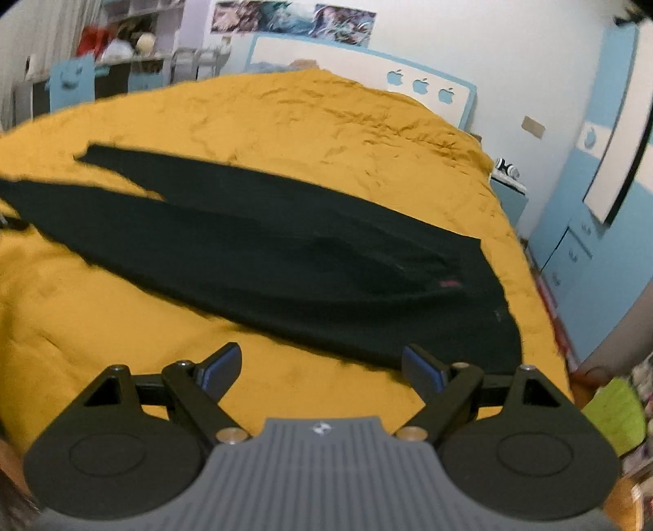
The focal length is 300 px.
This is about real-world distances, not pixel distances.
range pixel (155, 102) to pixel (441, 129): 134 centimetres
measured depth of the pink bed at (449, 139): pink bed not visible
bed visible: yes
pants (x, y): (286, 262)
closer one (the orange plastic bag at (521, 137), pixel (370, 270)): no orange plastic bag in this image
